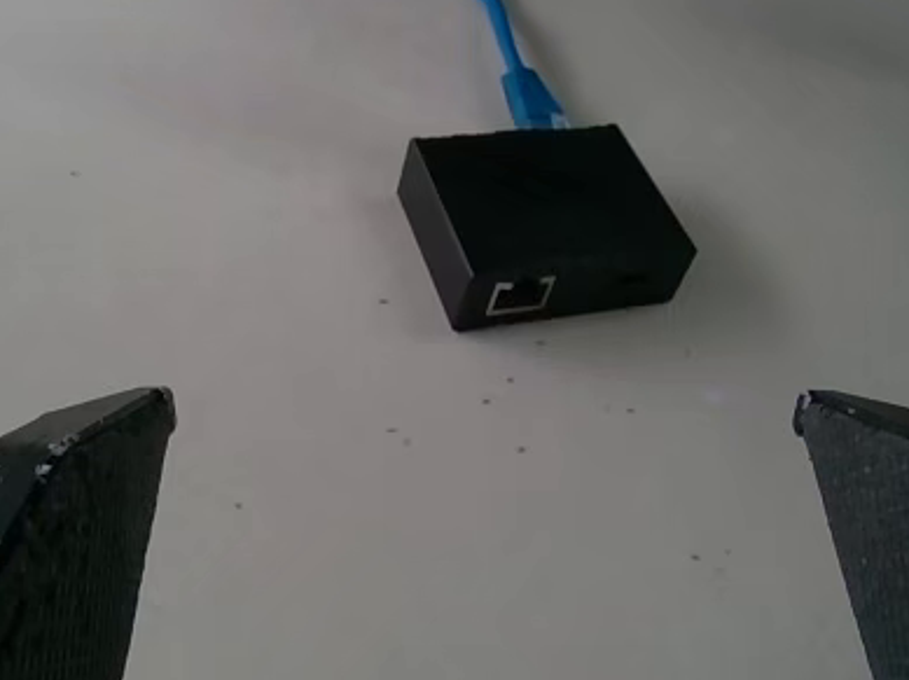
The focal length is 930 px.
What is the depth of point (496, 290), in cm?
20.1
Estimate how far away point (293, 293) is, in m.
0.205
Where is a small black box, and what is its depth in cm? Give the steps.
Location: (538, 225)
Edges: (416, 238), (664, 202)
Apparent span = sqrt((664 - 416)^2 + (238 - 202)^2) = 251 px
Actual span: about 5.9 cm
Distance = focal length * actual span / apparent span = 930 * 5.9 / 251 = 21.9 cm
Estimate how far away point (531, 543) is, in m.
0.178
